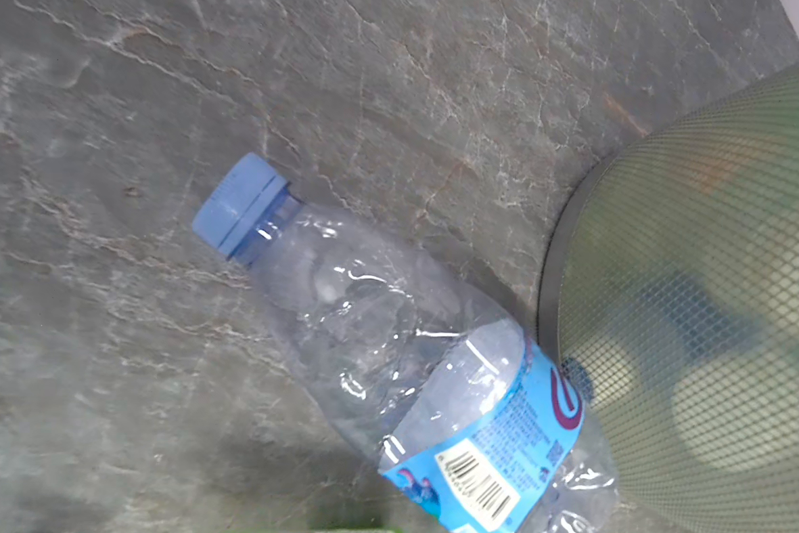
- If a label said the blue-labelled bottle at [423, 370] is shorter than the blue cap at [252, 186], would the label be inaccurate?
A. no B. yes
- B
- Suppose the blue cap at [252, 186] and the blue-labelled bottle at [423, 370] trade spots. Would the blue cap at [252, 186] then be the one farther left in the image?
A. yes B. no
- B
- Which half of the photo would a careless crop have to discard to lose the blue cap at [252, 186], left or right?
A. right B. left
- B
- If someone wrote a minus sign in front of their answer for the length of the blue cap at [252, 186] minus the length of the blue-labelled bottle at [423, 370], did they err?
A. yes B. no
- B
